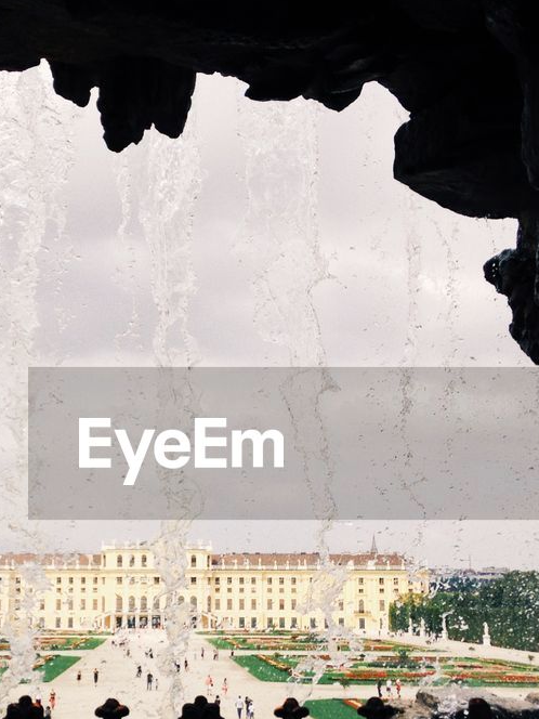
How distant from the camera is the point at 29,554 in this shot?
23.8m

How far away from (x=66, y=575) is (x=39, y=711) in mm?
67650

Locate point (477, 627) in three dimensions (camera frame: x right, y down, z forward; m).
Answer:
(9.30, 12.02, 45.15)

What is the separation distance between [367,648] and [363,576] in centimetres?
1228

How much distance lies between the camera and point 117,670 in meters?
38.0

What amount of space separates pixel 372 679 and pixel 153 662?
50.9ft

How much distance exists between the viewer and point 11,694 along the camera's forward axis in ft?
74.2

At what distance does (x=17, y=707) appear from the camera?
2118 mm

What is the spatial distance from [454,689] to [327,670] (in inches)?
698

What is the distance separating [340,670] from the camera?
99.4 feet

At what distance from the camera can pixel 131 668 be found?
129ft

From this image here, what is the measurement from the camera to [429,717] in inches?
376

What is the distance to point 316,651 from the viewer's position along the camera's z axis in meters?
45.2

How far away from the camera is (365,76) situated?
14.0 ft

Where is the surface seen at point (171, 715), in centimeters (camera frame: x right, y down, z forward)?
(-208, 758, 2084)

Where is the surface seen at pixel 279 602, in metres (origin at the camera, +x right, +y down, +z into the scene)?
(0.71, 16.70, 68.28)
